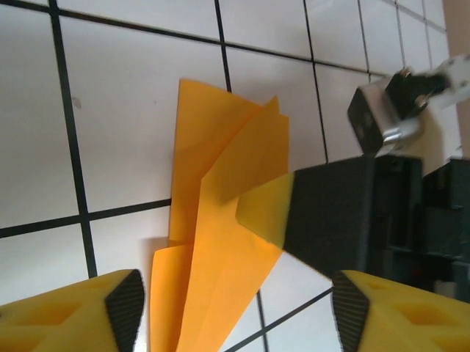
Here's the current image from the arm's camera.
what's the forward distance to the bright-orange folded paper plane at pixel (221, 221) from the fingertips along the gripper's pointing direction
8.3 centimeters
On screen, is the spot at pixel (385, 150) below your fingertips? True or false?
false
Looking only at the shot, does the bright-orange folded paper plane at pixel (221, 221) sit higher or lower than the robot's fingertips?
higher
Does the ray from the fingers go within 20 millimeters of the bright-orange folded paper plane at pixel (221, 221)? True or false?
false
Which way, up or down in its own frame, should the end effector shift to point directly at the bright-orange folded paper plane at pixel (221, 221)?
down
